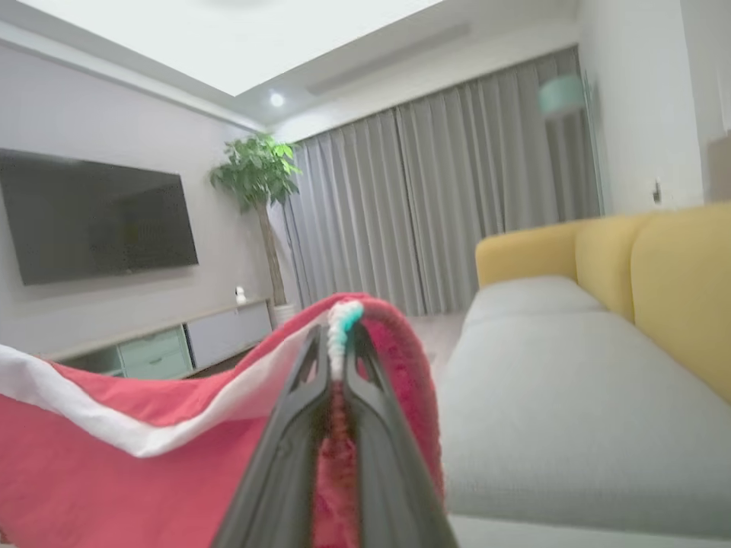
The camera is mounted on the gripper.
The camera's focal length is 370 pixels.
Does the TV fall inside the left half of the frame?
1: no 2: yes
2

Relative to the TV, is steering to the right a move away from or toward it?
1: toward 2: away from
2

